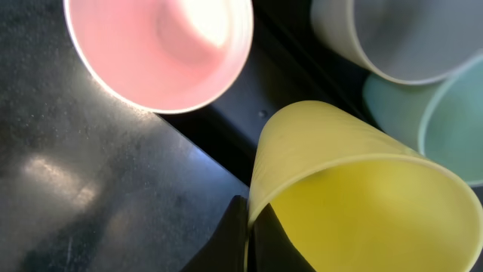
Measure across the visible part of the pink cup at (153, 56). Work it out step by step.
Real size ~ 6.9 cm
Edges: (80, 56), (247, 56)
Apparent size = 247 - 80 = 167 px
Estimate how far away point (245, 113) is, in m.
0.207
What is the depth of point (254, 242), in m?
0.073
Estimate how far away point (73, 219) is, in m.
0.236
